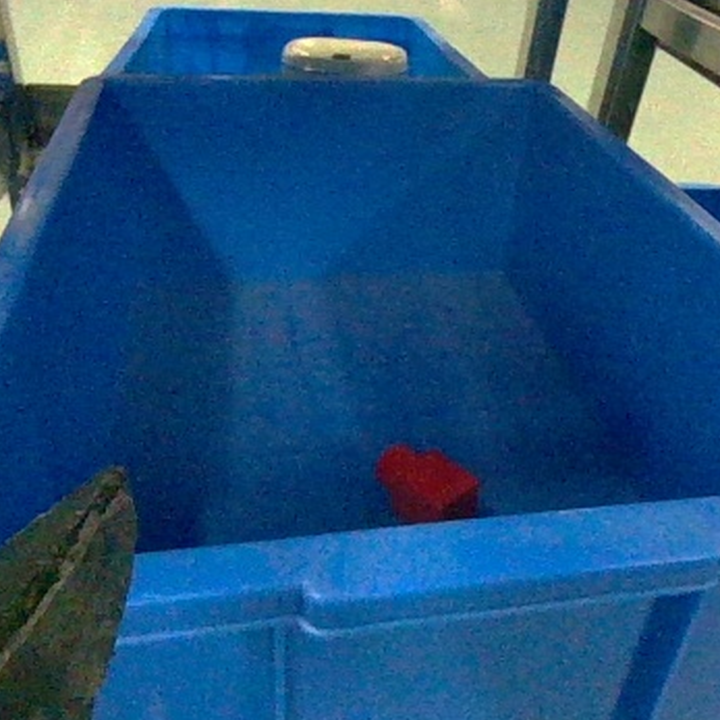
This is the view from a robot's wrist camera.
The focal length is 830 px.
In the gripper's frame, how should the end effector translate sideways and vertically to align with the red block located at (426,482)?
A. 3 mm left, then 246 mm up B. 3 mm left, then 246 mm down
B. 3 mm left, then 246 mm down
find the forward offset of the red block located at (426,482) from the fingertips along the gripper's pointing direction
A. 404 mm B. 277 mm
B. 277 mm
